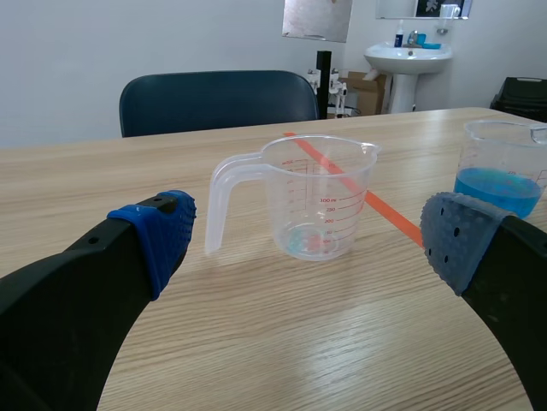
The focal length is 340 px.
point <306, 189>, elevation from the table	0.076 m
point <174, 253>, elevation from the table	0.114 m
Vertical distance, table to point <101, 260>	0.132 m
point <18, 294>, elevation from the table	0.139 m
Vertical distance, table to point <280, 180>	0.079 m
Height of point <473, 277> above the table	0.117 m
